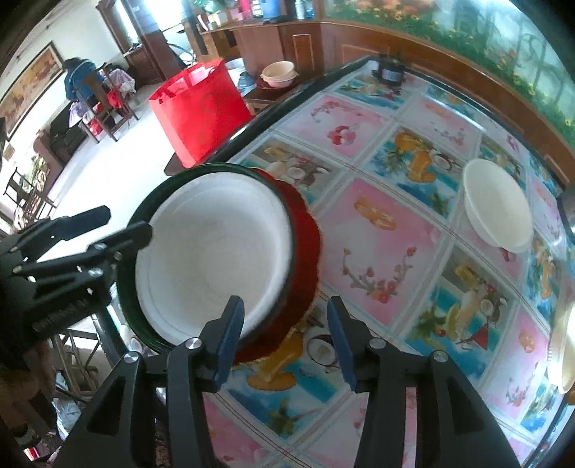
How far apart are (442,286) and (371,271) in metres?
0.08

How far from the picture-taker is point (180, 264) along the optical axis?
0.634ft

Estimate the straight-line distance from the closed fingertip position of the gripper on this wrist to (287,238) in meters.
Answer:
0.05

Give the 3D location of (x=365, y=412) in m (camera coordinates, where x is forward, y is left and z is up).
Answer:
(0.155, -0.076, -0.159)

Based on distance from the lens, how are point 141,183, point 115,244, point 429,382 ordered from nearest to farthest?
point 429,382 → point 115,244 → point 141,183

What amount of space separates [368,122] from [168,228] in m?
0.32

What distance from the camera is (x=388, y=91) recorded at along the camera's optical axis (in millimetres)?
326

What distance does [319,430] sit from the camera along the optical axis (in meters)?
0.15

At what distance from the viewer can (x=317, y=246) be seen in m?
0.17

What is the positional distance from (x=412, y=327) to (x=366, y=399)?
83 mm

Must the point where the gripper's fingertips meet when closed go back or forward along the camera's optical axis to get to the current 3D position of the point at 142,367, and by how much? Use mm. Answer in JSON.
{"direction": "back", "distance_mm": 68}

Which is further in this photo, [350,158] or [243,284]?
[350,158]

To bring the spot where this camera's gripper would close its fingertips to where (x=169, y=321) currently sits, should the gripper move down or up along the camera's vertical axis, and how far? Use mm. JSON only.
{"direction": "down", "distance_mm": 29}

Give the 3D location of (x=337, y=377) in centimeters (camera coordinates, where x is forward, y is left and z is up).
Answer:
(17.5, -4.9, -12.4)

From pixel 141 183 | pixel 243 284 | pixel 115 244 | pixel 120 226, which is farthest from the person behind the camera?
pixel 141 183

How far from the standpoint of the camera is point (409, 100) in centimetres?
30.9

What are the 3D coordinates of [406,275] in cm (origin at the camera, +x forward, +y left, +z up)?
(20.1, -12.4, -3.3)

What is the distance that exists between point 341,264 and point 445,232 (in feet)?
0.44

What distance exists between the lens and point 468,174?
7.32 inches

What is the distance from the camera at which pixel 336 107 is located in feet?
1.04

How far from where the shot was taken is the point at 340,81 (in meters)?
0.35

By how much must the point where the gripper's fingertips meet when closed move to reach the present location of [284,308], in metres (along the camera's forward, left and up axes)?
(0.025, 0.002, -0.010)

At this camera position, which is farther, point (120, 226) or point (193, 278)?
point (120, 226)

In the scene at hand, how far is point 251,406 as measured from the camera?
171mm

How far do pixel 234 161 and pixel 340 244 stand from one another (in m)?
0.19

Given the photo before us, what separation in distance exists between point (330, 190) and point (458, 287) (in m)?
0.19
